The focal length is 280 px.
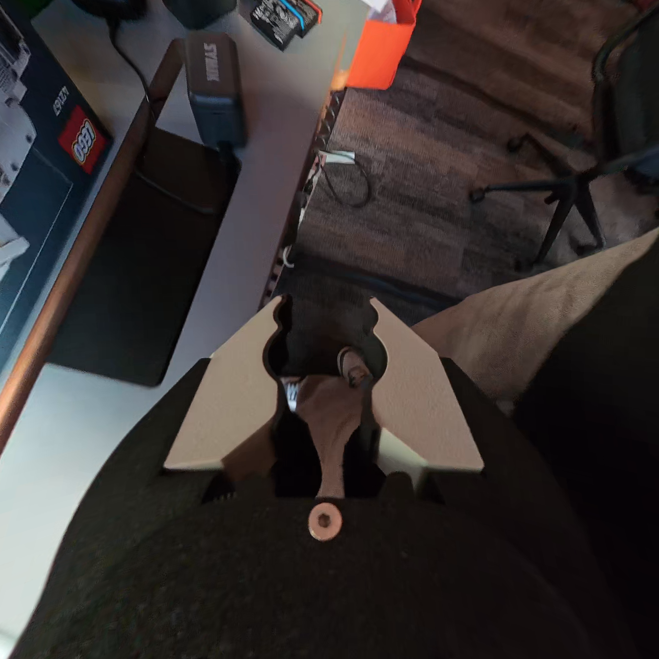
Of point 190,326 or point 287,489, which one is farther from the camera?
point 287,489

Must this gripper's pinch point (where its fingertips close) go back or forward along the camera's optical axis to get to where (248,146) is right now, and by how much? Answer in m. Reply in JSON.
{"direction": "forward", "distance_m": 0.159}

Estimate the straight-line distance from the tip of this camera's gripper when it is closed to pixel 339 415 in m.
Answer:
0.321

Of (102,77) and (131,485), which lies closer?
(131,485)

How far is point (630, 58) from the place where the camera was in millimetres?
858

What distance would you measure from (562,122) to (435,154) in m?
0.850

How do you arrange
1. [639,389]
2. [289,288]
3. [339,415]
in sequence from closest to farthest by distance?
[639,389], [339,415], [289,288]

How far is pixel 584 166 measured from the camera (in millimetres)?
1482

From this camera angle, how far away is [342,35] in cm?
36.0

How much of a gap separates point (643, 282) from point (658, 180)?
1133mm

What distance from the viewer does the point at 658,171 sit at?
797 mm

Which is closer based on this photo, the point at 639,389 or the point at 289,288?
the point at 639,389

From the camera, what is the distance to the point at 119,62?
0.966 ft

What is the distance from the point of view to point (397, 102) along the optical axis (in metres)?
1.283

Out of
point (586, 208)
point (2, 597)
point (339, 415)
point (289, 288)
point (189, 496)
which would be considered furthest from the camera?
point (586, 208)

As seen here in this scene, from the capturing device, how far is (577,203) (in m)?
1.223

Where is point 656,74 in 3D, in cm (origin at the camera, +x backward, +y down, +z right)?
(-78.6, -72.5, 92.9)

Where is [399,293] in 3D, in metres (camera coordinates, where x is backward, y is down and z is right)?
(-1.148, -0.149, 0.288)

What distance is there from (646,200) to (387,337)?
2.363 meters

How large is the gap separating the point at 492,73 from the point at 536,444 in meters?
2.014

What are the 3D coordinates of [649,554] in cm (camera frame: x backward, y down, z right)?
(-11.7, 9.5, 13.5)

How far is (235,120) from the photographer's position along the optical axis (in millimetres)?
271

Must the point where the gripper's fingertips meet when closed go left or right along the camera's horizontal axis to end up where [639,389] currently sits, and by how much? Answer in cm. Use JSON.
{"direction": "right", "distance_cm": 15.4}

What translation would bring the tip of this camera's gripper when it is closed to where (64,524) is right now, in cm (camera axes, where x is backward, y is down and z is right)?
(-7.5, 17.5, -21.8)

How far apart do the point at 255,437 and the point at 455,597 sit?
4.8 cm

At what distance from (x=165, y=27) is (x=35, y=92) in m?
0.205

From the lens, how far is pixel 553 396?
0.179m
